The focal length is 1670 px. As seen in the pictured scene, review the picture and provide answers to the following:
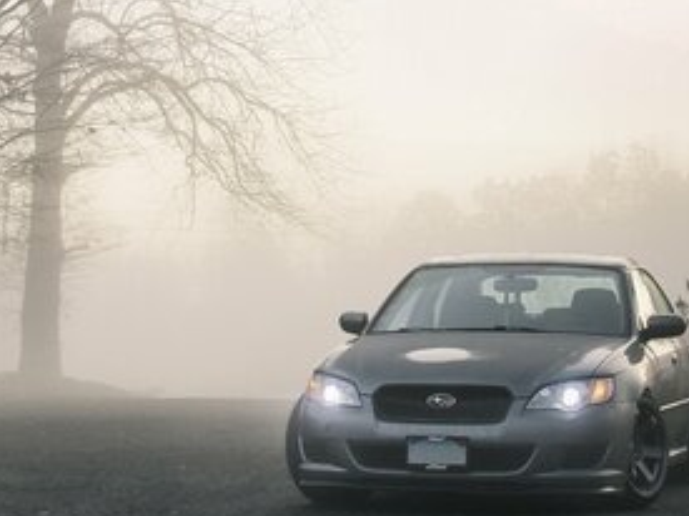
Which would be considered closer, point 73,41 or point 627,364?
point 627,364

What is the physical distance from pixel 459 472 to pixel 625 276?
2.70 m

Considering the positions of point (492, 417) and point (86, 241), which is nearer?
point (492, 417)

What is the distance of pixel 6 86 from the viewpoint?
67.7ft

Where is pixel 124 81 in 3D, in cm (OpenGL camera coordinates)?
(-396, 317, -2974)

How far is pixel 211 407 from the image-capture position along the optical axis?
2308cm

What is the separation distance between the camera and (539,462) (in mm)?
10039

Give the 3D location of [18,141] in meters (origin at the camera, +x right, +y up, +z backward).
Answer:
(-4.39, 1.57, -22.28)

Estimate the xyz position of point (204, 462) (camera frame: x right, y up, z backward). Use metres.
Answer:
(-1.17, -1.69, -13.90)

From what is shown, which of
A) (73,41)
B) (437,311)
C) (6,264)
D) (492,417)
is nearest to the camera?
(492,417)

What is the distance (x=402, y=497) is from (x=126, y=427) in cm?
703

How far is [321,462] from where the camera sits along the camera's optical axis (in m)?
10.5

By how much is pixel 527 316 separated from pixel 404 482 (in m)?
1.99

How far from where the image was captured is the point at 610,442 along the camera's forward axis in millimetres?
10207

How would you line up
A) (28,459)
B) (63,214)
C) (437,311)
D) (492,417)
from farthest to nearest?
(63,214) > (28,459) > (437,311) > (492,417)

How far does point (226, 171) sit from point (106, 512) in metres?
17.4

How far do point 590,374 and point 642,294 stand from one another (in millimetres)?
2063

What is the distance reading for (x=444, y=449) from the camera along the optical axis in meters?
10.1

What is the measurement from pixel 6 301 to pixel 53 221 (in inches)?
1817

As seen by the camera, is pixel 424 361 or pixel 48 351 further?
pixel 48 351

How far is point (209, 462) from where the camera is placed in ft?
45.6

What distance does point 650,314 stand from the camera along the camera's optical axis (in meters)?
12.1

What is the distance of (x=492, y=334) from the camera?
11.2m
